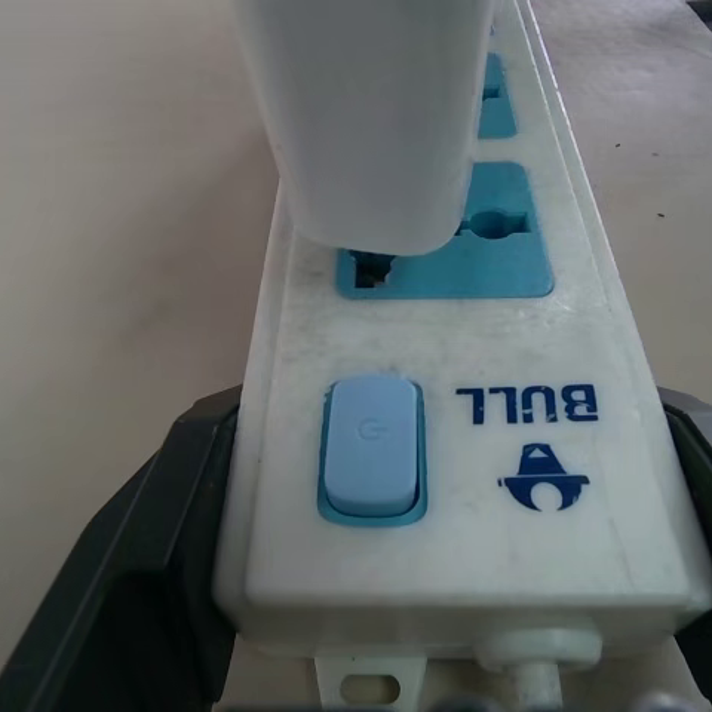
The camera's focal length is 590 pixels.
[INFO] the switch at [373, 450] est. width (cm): 1.1
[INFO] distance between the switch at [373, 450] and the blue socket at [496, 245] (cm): 4.2
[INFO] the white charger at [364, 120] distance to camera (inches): 2.5
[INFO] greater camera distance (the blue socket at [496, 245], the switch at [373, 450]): blue socket
